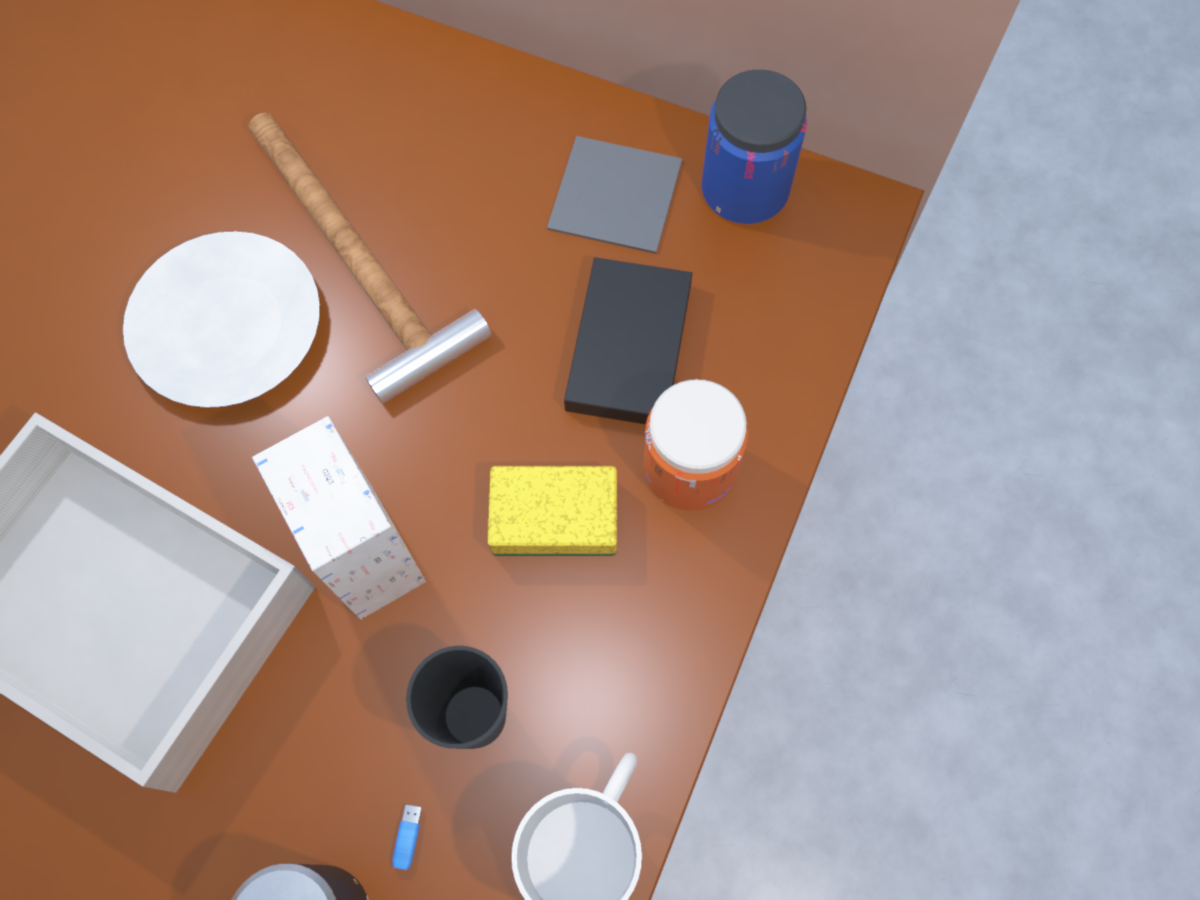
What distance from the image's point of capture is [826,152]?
1.16 meters

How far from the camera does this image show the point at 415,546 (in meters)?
0.93

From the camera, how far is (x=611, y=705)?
34.65 inches

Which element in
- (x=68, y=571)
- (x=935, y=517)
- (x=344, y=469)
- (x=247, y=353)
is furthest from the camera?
(x=935, y=517)

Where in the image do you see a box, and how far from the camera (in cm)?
[338,519], 77.2 cm

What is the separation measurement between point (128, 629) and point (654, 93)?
729 mm

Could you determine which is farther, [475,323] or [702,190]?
[702,190]

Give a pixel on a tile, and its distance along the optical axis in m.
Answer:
[615,194], 1.036 m

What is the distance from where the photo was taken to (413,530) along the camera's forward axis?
931mm

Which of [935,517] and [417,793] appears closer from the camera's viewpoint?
[417,793]

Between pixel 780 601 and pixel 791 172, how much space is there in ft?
2.36

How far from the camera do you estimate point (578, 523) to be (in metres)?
0.90

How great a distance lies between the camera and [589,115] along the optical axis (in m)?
1.07

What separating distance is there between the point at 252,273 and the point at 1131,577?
1.20 m

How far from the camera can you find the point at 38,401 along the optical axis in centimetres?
97.6

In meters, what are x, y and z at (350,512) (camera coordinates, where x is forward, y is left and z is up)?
(0.774, 0.169, -0.042)

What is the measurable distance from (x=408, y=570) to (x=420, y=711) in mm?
115

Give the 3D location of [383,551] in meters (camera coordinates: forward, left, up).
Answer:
(0.803, 0.153, -0.072)

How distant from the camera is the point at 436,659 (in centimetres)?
79.8
